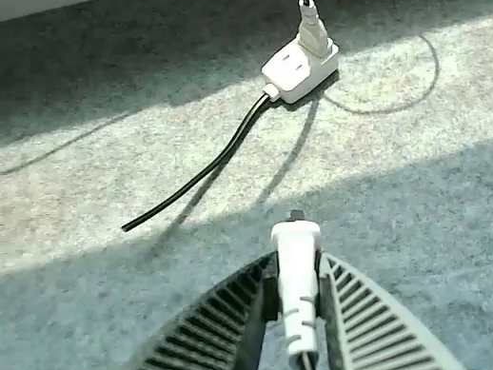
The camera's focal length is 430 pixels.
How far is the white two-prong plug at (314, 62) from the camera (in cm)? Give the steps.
True size ≈ 3.7 cm
Edges: (285, 46), (332, 72)
Size in pixels = √((332 - 285)² + (72 - 46)²) = 54 px
Distance from the camera = focal length × true size / size in pixels = 430 × 3.7 / 54 = 29.5 cm
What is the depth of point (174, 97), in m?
0.299
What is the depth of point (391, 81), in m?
0.301
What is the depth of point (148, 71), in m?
0.310
